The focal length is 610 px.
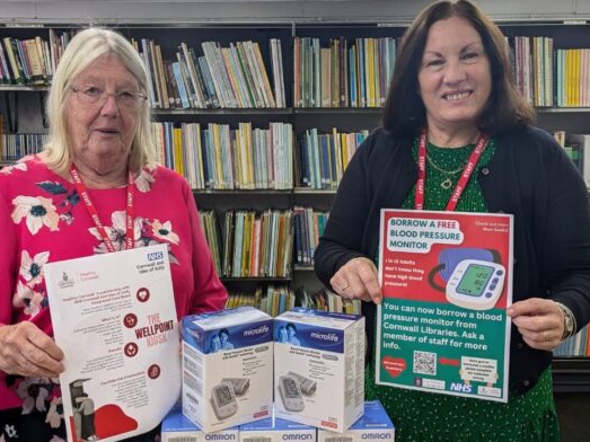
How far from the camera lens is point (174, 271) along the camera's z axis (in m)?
1.48

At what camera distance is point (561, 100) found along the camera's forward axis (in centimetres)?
382

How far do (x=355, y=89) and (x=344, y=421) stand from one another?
283 cm

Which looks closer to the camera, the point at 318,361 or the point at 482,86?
the point at 318,361

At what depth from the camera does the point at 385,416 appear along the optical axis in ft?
4.15

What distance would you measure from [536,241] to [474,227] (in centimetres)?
19

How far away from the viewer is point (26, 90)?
3.84 metres

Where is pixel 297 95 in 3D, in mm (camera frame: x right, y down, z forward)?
(13, -760, 3683)

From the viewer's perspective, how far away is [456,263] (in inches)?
51.6

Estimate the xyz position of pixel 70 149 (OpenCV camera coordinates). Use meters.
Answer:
(-0.56, -0.18, 1.49)

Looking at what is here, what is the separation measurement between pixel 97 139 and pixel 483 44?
0.93m

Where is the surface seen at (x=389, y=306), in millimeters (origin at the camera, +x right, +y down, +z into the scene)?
(209, 188, 1355)

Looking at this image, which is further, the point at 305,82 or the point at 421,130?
the point at 305,82

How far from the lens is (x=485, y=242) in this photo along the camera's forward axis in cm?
130

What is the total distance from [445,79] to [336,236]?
18.0 inches

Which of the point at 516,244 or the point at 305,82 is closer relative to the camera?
the point at 516,244

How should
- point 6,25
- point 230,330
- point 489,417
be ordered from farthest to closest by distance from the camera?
point 6,25, point 489,417, point 230,330

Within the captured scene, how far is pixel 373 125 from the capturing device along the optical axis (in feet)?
13.6

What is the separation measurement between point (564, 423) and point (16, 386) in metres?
3.31

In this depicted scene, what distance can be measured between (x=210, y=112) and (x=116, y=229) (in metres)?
2.38

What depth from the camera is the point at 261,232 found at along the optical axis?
3764 millimetres

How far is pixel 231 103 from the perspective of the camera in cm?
370

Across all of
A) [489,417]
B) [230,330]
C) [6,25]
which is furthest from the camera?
[6,25]
